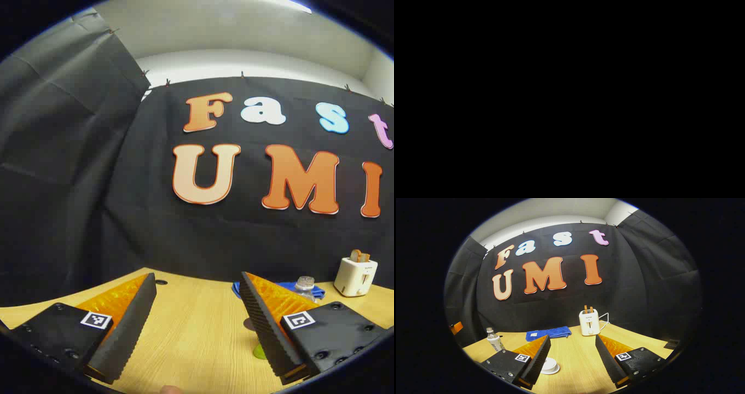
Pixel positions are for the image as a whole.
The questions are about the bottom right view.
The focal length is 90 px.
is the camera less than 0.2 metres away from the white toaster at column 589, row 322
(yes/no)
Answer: no
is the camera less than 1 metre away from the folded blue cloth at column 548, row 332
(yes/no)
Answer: yes
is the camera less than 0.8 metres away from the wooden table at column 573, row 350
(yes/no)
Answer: yes
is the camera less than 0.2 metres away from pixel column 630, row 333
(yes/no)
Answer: no
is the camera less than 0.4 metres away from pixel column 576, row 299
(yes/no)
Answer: no
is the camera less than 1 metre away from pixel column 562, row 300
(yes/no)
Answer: yes
